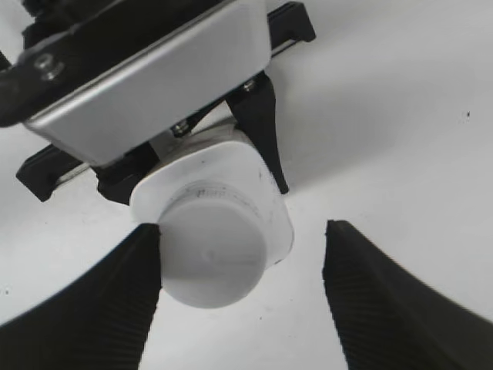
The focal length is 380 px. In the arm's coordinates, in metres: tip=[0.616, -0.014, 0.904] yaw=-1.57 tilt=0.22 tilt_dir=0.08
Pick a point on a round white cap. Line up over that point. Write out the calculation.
Round white cap: at (212, 250)
Where the gripper would land: (244, 249)
Offset right in the image ≈ -0.011 m
Offset up in the image ≈ 0.000 m
Image right, in the arm's axes = (cos(yaw), sin(yaw)) = (cos(-1.57), sin(-1.57)) = (0.001, -1.000)
Image up, in the arm's axes = (-sin(yaw), cos(yaw)) = (1.000, 0.001)
Move = offset right × image right + offset up × image up = -0.011 × (0.001, -1.000) + 0.000 × (1.000, 0.001) = (0.000, 0.011) m
New position = tip + move = (0.616, -0.014) + (0.000, 0.011) = (0.616, -0.003) m
Length of the move = √(0.000² + 0.011²) = 0.011 m
Lined up already (within 0.02 m)? 0.011 < 0.02, so yes
